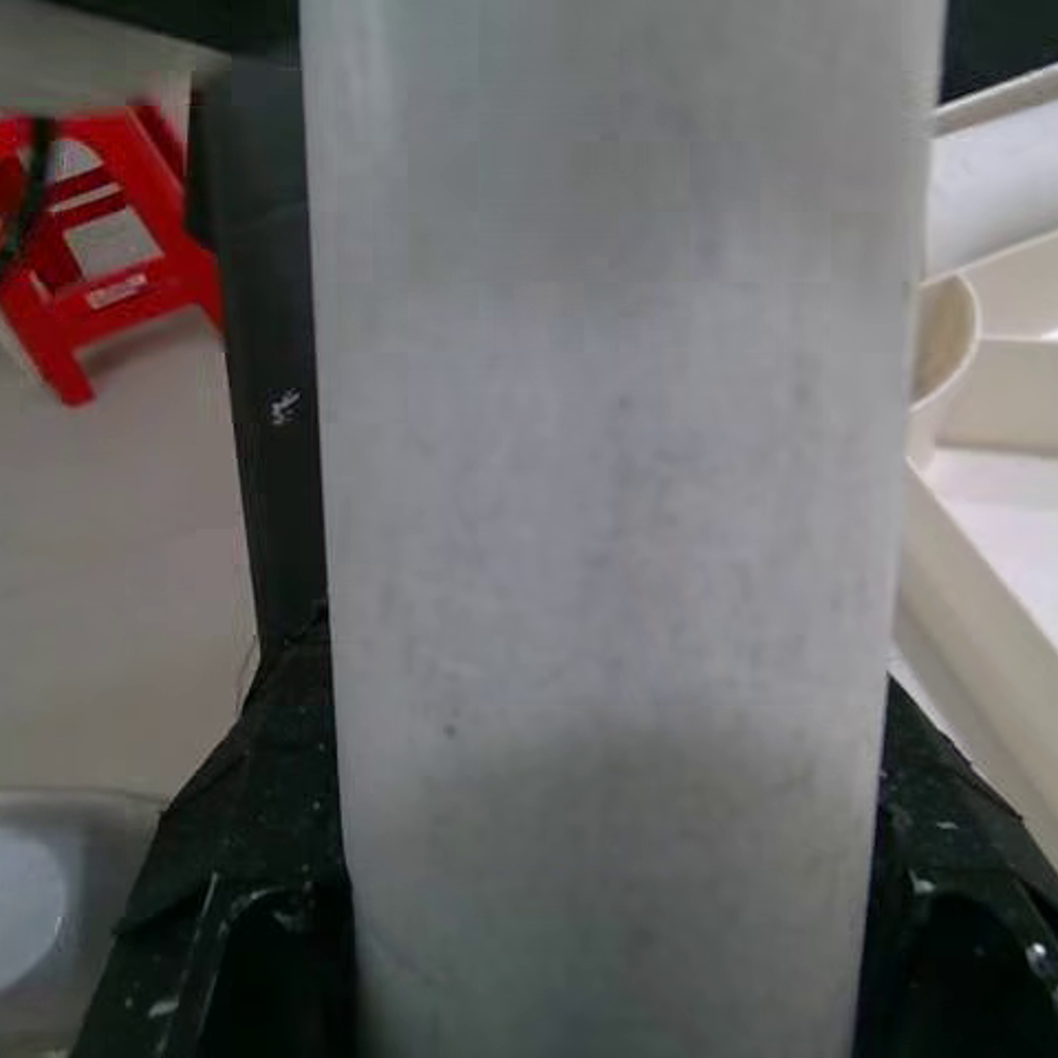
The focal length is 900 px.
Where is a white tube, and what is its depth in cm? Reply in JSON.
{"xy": [618, 232], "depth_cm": 5.0}
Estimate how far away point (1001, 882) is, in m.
0.060
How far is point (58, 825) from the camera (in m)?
0.319
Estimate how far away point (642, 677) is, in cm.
5.2
